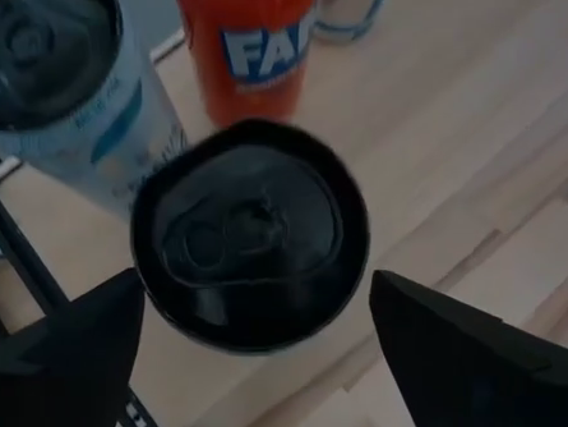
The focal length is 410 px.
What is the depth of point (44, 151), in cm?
11.3
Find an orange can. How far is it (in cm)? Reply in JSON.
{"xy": [246, 23], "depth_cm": 16.7}
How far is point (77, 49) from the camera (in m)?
0.111
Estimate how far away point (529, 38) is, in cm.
27.3
